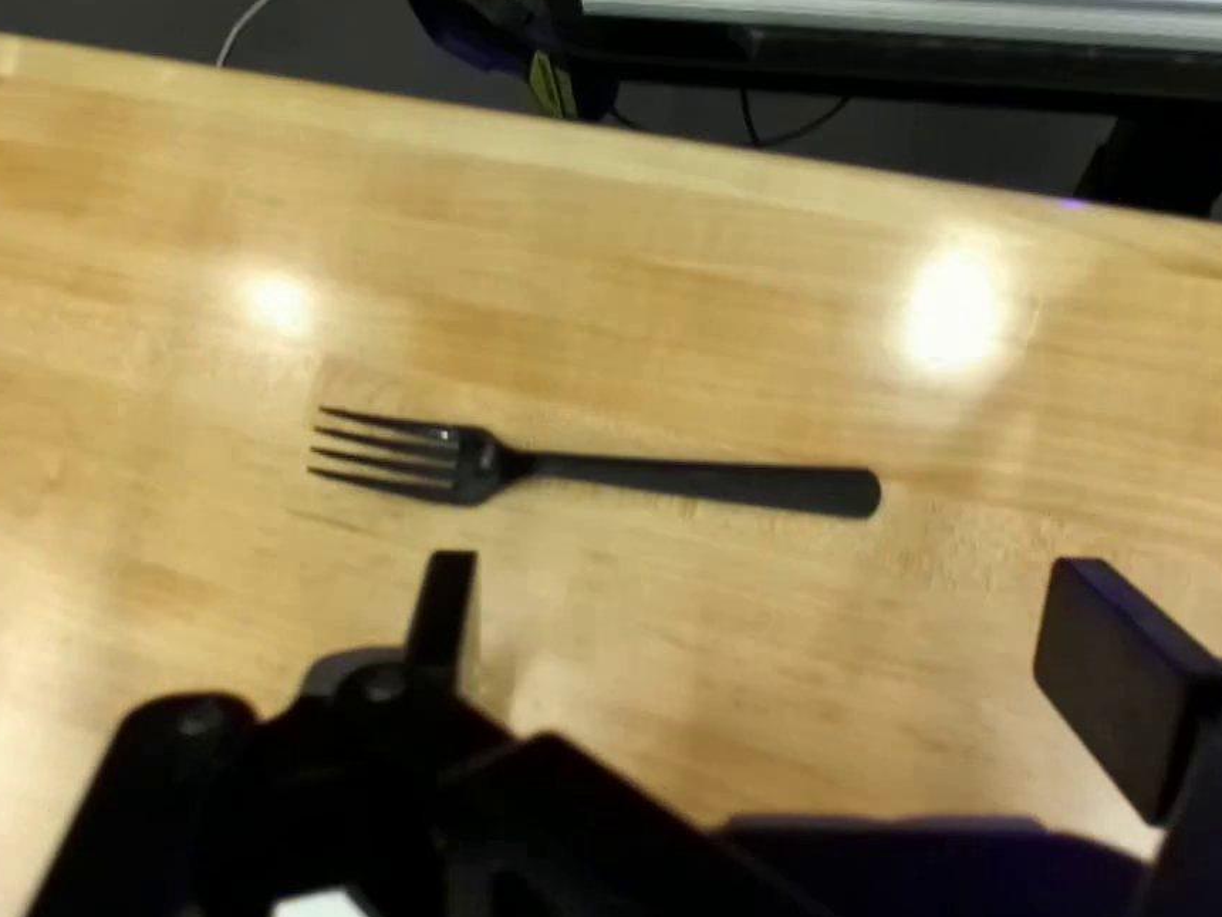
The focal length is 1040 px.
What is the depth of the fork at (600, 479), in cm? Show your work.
Physical size ~ 16.7 cm
Endpoints: (313, 447), (873, 511)
Size in pixels = sqrt((873 - 313)**2 + (511 - 447)**2) = 564 px
Distance = focal length * physical size / size in pixels = 1040 * 16.7 / 564 = 30.8 cm
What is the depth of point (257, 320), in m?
0.338
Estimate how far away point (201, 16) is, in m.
1.615
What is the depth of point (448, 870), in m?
0.096
